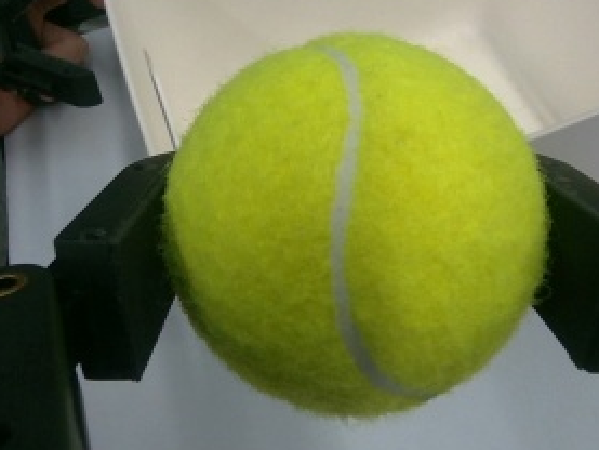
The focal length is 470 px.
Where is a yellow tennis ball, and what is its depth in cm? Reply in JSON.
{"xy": [355, 223], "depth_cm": 6.5}
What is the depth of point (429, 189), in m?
0.067
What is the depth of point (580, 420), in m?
0.237
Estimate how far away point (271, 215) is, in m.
0.067
